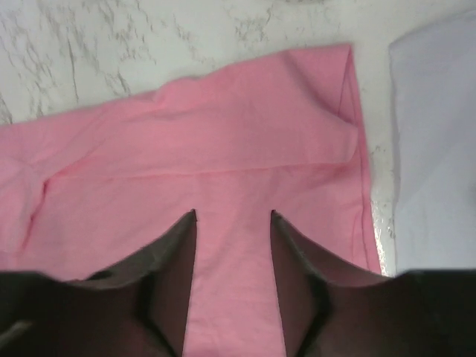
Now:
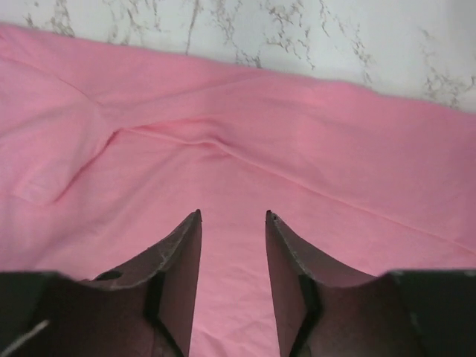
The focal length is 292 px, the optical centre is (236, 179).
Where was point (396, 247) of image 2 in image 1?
[267, 175]
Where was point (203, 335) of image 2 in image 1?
hidden
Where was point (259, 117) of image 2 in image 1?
[132, 116]
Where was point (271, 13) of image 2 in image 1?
[117, 38]
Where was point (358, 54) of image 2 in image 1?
[181, 36]
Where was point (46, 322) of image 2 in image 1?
on the gripper
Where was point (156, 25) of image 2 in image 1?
[54, 83]
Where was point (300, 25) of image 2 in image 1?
[137, 36]
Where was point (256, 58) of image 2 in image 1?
[118, 74]
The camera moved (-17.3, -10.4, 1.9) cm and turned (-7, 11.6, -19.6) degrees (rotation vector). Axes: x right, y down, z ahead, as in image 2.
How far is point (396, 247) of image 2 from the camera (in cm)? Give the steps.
Match in image 1: (267, 175)
Lens distortion: small
Without the rotation = (267, 175) rotated by (7, -11.6, 19.6) degrees = (214, 140)
Shift in x = 214 - 396 = -182 px
Pixels from centre = 214 - 236 = -22 px
Depth = (focal length × move right - pixels from centre × move ahead) / shift = (292 × (-17.3) - (-22) × 1.9) / (-182) = (-5051.6 - (-41.8)) / (-182) = -5009.8 / (-182) = 27.5 cm
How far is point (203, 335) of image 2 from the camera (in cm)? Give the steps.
Match in image 1: hidden, so can't triangulate
Depth ≈ 31.2 cm
